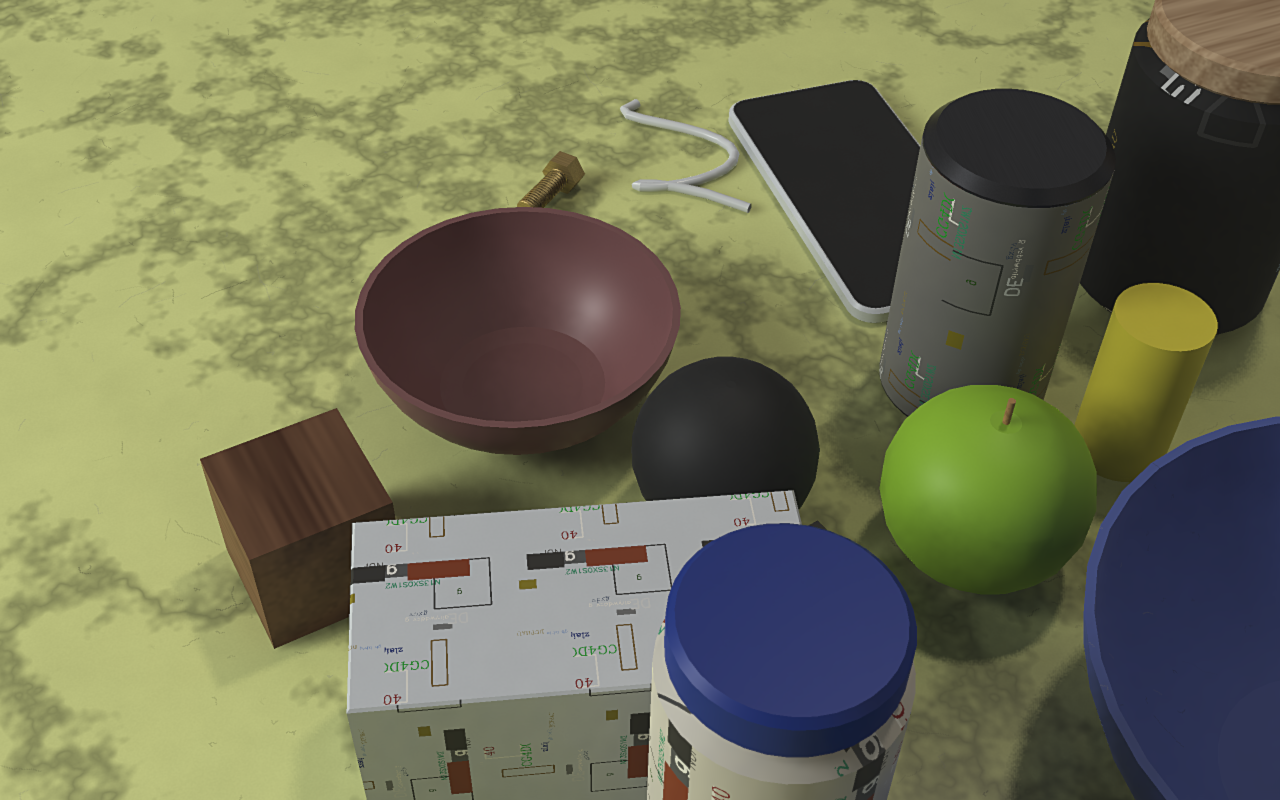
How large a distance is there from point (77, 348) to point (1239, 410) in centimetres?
47.0

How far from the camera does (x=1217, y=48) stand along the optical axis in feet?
1.741

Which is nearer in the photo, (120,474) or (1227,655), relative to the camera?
(1227,655)

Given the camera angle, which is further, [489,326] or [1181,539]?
[489,326]

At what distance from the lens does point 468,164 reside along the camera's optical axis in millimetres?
691

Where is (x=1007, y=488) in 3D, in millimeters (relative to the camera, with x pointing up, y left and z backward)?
(-29, -119, -476)

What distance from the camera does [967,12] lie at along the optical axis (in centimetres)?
79.2

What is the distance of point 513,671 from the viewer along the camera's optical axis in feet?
1.319

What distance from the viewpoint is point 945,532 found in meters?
0.485

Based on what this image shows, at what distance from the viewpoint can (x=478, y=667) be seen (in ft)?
1.321

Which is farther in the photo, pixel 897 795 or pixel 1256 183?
pixel 1256 183

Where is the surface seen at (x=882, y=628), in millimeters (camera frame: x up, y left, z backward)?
(-51, -54, -326)

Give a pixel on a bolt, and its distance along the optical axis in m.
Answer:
[554,180], 0.665 m

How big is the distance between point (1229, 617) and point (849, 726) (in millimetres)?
244

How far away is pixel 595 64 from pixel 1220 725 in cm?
44.1

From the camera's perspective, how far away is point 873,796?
34.2cm

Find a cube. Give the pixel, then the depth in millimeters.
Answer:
(295, 520), 478 millimeters

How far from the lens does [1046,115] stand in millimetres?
516

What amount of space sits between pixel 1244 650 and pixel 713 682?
26.5 centimetres
